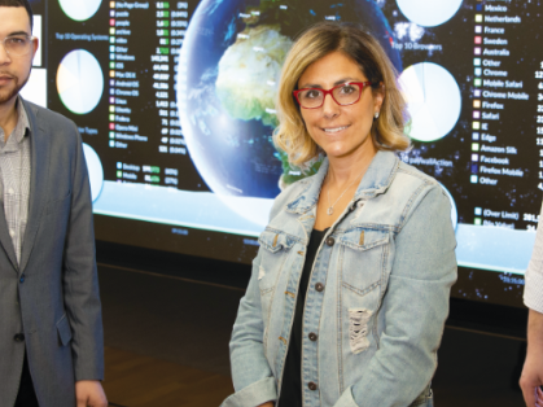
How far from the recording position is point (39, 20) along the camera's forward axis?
4513 millimetres

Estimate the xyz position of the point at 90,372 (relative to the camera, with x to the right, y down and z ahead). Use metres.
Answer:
(-0.44, 0.41, 2.39)

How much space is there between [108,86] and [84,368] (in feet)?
7.17

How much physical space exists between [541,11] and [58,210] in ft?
5.68

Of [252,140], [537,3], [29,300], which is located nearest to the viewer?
[29,300]

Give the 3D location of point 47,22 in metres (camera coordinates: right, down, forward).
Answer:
(-1.02, -0.83, 4.49)

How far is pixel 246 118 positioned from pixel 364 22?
67 centimetres

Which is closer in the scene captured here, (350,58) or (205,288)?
(350,58)

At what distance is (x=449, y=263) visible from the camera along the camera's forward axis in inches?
70.5

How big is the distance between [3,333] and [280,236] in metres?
0.72

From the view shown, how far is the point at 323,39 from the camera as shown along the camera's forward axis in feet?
6.01

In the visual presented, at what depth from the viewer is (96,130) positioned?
4.42 metres

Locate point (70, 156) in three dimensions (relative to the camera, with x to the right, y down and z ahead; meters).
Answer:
(-0.48, -0.11, 2.37)

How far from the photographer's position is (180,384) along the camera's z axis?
13.9 ft

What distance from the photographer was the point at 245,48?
12.8ft

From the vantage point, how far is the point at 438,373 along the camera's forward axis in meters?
3.45

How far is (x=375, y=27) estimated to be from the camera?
11.5 ft

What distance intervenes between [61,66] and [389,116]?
2881 mm

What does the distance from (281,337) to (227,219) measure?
2189 millimetres

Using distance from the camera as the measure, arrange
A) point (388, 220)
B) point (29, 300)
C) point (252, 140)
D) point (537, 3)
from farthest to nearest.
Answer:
point (252, 140) > point (537, 3) > point (29, 300) > point (388, 220)

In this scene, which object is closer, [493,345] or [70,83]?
[493,345]

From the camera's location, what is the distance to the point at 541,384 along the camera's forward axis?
2363 millimetres
